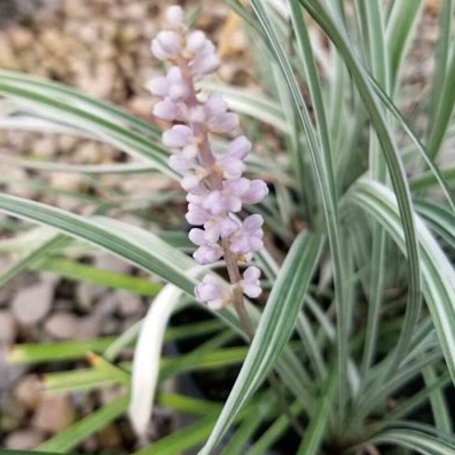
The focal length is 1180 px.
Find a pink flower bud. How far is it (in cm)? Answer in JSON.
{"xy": [212, 292], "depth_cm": 27.7}
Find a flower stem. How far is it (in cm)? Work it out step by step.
Pixel: (237, 289)
Opposite edges: (225, 241), (250, 340)
Apparent span = sqrt((250 - 225)^2 + (340 - 241)^2) = 102 px
Physical span: about 2.4 cm
Distance = focal length * physical span / apparent span = 1180 * 2.4 / 102 = 27.8 cm
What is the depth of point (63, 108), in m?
0.369
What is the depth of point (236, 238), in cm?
26.1
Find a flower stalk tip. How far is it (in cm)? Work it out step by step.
Pixel: (208, 166)
Opposite edges: (173, 6), (249, 327)
Apparent span = sqrt((249 - 173)^2 + (327 - 6)^2) = 330 px
Physical span: about 6.9 cm
Distance = focal length * physical span / apparent span = 1180 * 6.9 / 330 = 24.7 cm
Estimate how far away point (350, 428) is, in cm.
39.9
